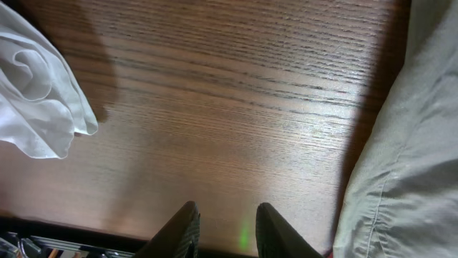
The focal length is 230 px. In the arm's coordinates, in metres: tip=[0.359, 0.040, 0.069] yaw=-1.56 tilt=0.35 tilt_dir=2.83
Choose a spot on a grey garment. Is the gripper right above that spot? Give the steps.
Grey garment: at (398, 222)
Going straight down, the gripper lands at: (241, 99)
Offset right in the picture ≈ 0.142 m
Offset up in the picture ≈ -0.107 m
Picture right, in the arm's axes = (cos(yaw), sin(yaw)) = (cos(-1.56), sin(-1.56)) = (0.011, -1.000)
Picture up, in the arm's axes = (-sin(yaw), cos(yaw)) = (1.000, 0.011)
Move = offset right × picture right + offset up × picture up = 0.142 × (0.011, -1.000) + (-0.107) × (1.000, 0.011) = (-0.105, -0.143) m
Target = tip + move = (0.359, 0.040) + (-0.105, -0.143) = (0.254, -0.103) m
Length of the move = √((-0.105)² + (-0.143)²) = 0.177 m
Lined up (within 0.02 m)? 0.177 ≥ 0.02, so no
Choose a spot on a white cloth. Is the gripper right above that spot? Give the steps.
White cloth: at (46, 113)
Going straight down, the gripper lands at: (241, 99)
Offset right in the picture ≈ -0.128 m
Offset up in the picture ≈ -0.008 m
Picture right, in the arm's axes = (cos(yaw), sin(yaw)) = (cos(-1.56), sin(-1.56)) = (0.011, -1.000)
Picture up, in the arm's axes = (-sin(yaw), cos(yaw)) = (1.000, 0.011)
Move = offset right × picture right + offset up × picture up = -0.128 × (0.011, -1.000) + (-0.008) × (1.000, 0.011) = (-0.009, 0.128) m
Target = tip + move = (0.359, 0.040) + (-0.009, 0.128) = (0.350, 0.168) m
Length of the move = √((-0.009)² + 0.128²) = 0.128 m
Lined up (within 0.02 m)? 0.128 ≥ 0.02, so no
